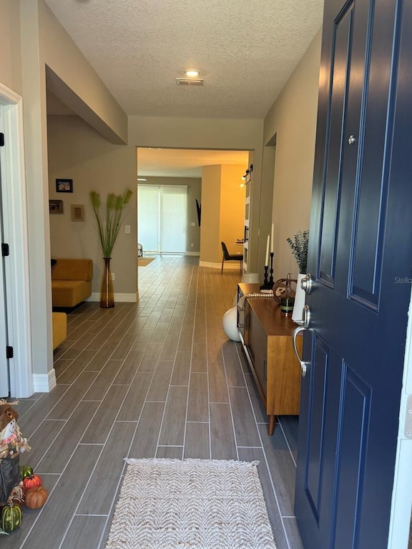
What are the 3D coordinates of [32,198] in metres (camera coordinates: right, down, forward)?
(-1.27, -0.56, 2.82)

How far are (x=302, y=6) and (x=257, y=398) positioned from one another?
110 inches

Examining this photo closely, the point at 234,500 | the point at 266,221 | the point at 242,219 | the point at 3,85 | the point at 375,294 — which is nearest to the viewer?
the point at 375,294

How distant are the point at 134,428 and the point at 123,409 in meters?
0.28

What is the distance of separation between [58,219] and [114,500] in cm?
505

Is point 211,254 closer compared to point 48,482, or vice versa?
point 48,482

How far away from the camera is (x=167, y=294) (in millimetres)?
7055

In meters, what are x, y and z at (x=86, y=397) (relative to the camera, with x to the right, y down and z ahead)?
(-0.89, 0.92, 2.87)

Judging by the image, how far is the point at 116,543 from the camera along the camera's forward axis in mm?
1543

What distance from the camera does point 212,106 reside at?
5.12m

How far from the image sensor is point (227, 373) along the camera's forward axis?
11.1 ft

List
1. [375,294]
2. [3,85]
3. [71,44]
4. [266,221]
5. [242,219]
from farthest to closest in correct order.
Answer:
[242,219], [266,221], [71,44], [3,85], [375,294]

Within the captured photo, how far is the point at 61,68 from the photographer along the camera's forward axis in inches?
122

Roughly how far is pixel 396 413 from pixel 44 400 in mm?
2623

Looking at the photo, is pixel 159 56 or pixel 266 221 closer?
pixel 159 56

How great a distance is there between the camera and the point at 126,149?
5908 millimetres

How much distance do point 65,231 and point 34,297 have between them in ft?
11.2

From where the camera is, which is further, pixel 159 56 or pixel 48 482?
pixel 159 56

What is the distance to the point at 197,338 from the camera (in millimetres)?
4400

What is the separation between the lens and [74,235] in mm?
6076

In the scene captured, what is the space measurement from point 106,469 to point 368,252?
1768mm

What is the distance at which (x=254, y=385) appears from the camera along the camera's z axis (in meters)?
3.11

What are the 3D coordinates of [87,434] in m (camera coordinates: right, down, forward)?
(-0.73, 0.98, 2.35)
